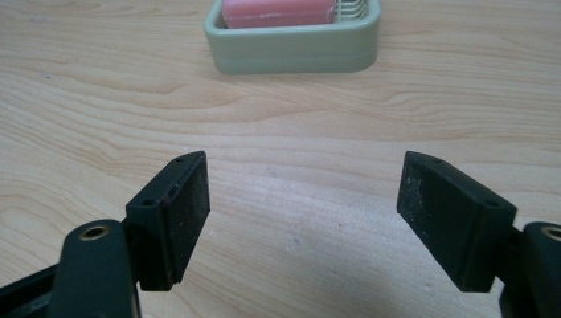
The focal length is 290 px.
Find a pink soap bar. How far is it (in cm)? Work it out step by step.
Pixel: (246, 13)
Opposite edges: (222, 14), (334, 14)
Size in the image = 334 − 222 = 112 px
True size ≈ 7.5 cm
Distance from the camera = focal length × true size ÷ size in the image = 290 × 7.5 ÷ 112 = 19.4 cm
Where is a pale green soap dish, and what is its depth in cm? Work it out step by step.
Pixel: (334, 48)
Opposite edges: (207, 37), (377, 37)
Size in the image = 377 − 207 = 170 px
True size ≈ 11.5 cm
Distance from the camera = focal length × true size ÷ size in the image = 290 × 11.5 ÷ 170 = 19.6 cm
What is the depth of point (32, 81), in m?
0.25
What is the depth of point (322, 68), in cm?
20.0
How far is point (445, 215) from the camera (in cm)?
7.8
